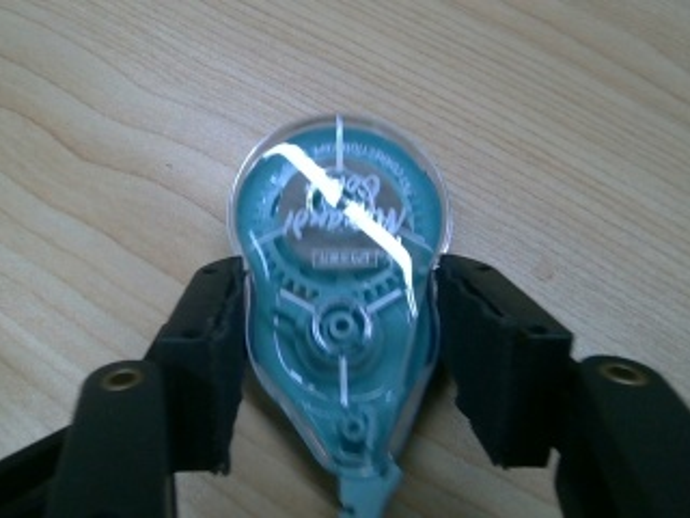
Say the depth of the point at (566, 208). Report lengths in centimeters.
12.8 cm
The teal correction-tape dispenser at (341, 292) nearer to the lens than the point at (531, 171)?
yes
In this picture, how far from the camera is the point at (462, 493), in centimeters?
10.1 cm
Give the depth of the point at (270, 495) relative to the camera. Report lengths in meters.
0.096 m
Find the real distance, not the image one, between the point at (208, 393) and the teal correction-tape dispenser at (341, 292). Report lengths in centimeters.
3.1 cm
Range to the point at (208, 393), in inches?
2.6 in
